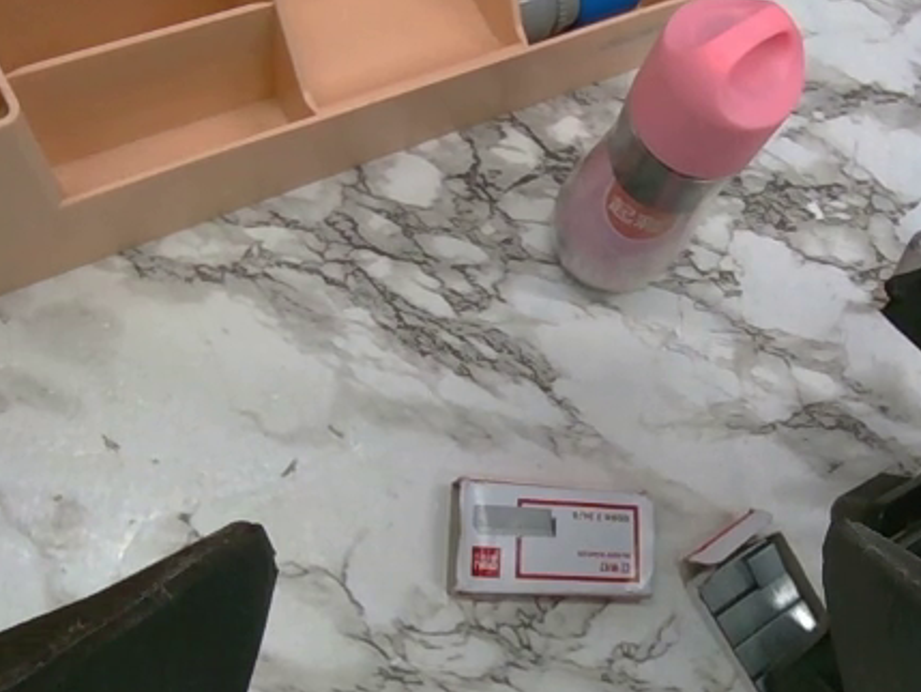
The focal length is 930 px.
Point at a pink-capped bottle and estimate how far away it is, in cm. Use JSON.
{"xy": [718, 84], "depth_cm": 23.9}
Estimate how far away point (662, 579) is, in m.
0.340
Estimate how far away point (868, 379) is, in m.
0.387
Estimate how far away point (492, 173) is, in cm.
35.8
